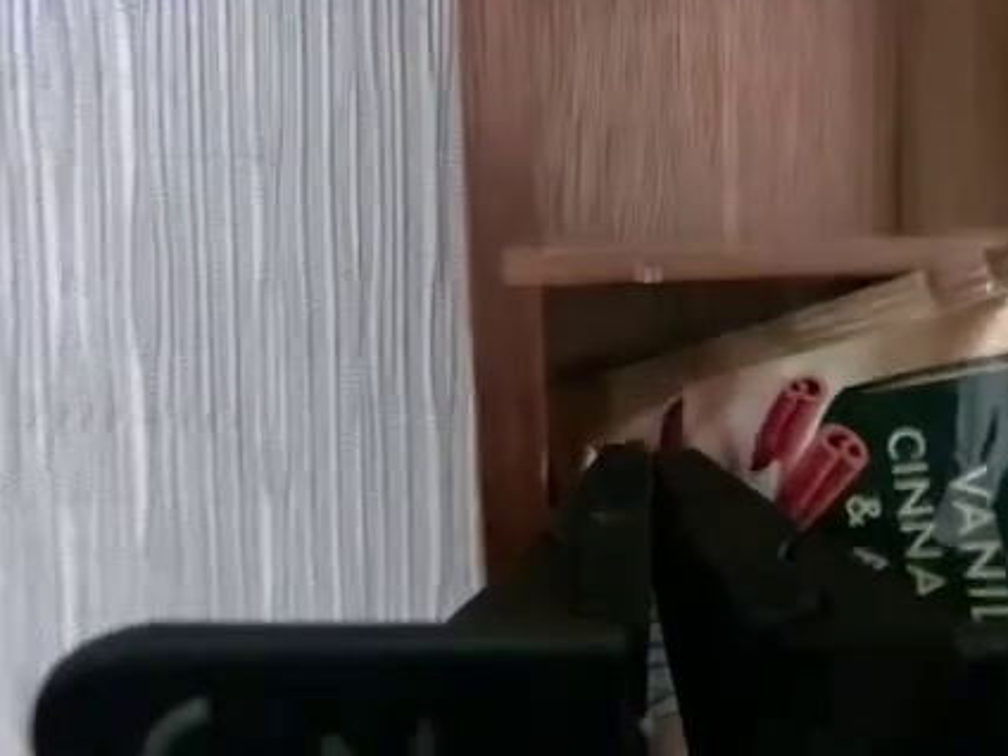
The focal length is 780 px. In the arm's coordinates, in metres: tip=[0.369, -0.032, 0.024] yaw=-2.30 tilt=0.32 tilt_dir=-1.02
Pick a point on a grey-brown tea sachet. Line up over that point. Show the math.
Grey-brown tea sachet: pixel (928, 460)
Going straight down, the gripper lands at: (616, 427)
Gap right in the picture ≈ 0.032 m
Gap up in the picture ≈ 0.003 m
Picture right, in the arm's axes = (cos(yaw), sin(yaw)) = (cos(-2.30), sin(-2.30)) = (-0.666, -0.746)
Picture up, in the arm's axes = (-sin(yaw), cos(yaw)) = (0.746, -0.666)
Move = gap right * picture right + gap up * picture up = 0.032 * (-0.666, -0.746) + 0.003 * (0.746, -0.666) = (-0.019, -0.026) m
New position = tip + move = (0.369, -0.032) + (-0.019, -0.026) = (0.350, -0.058) m
Distance to move = sqrt((-0.019)^2 + (-0.026)^2) = 0.032 m
Lined up already (within 0.02 m)? 0.032 >= 0.02, so no
